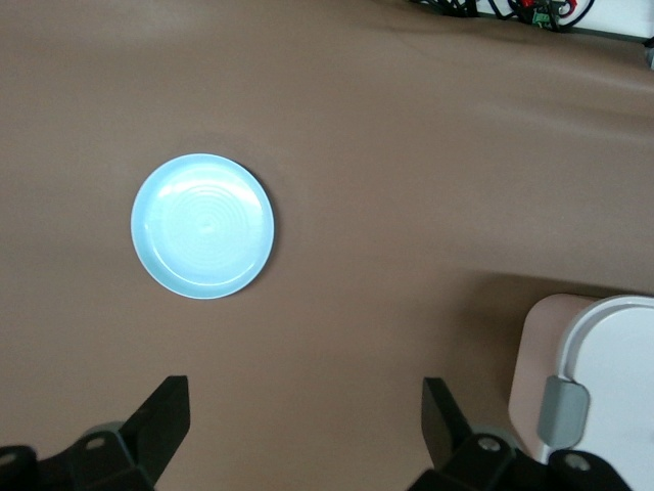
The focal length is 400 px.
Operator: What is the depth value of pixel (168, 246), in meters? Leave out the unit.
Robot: 0.517
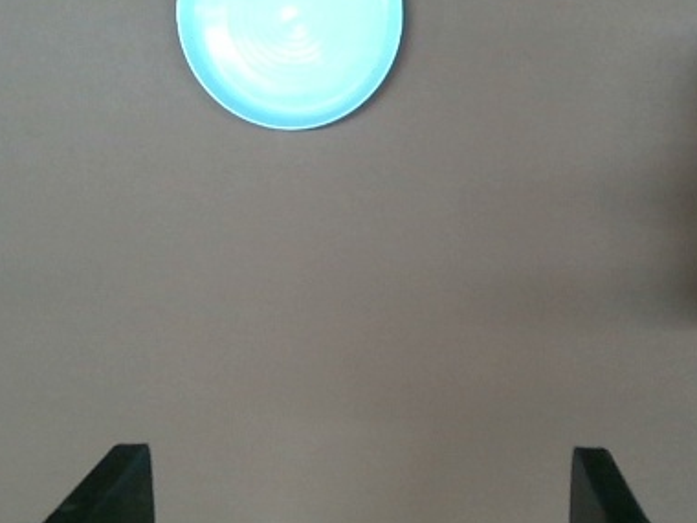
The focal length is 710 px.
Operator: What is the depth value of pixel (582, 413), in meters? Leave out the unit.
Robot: 0.639
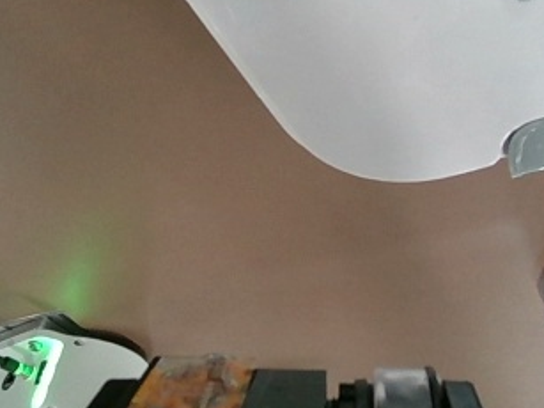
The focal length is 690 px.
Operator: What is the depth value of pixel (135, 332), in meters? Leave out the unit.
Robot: 0.796
